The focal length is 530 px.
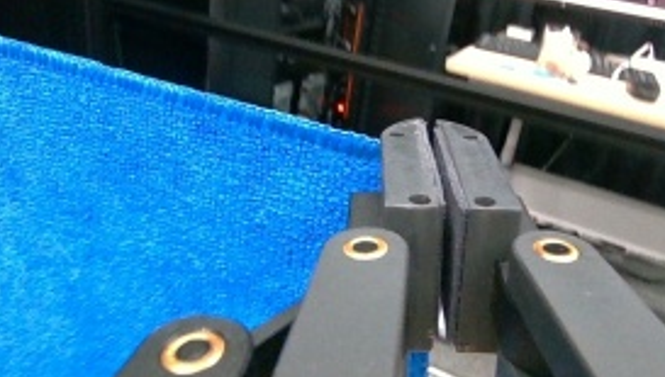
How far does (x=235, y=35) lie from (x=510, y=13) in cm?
103.3

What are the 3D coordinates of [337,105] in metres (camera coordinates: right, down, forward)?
(0.024, -0.323, 2.043)

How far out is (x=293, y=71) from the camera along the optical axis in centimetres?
179.8

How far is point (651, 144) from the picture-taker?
81.7 cm

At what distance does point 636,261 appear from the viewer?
1.81 meters

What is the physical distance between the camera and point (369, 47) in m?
1.93

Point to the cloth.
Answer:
(54, 222)

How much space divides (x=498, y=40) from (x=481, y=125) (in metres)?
0.61

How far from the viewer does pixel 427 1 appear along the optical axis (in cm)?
145.5

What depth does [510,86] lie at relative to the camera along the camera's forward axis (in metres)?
1.03

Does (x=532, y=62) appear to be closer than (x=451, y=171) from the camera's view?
No

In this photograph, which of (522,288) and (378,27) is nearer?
(522,288)

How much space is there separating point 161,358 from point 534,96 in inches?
38.44

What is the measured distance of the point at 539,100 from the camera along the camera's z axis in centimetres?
91.8

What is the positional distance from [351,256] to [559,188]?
1.55 m

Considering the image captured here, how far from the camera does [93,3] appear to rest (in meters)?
1.32

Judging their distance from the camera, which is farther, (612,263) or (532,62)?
(612,263)

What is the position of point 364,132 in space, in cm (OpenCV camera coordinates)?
(12.7, -21.9, 203.9)
